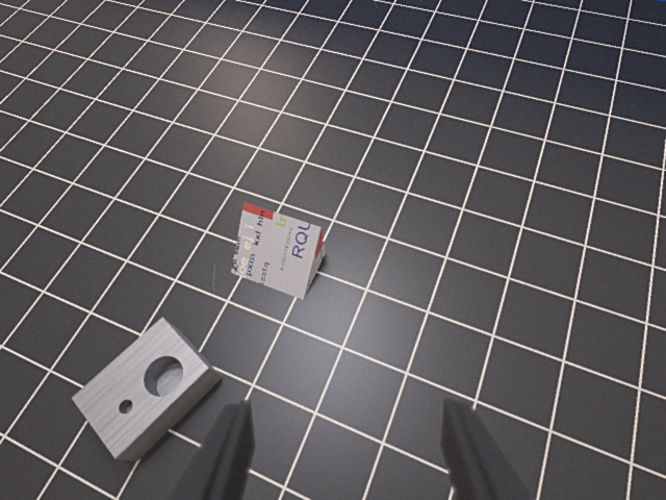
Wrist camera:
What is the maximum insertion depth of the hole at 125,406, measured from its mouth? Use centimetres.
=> Around 1.1 centimetres
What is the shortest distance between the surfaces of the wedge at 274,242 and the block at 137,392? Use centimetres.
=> Around 5.7 centimetres
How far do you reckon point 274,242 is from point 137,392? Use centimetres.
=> Around 13.3 centimetres
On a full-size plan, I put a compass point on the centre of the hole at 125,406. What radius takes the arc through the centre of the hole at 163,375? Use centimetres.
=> Around 2.8 centimetres
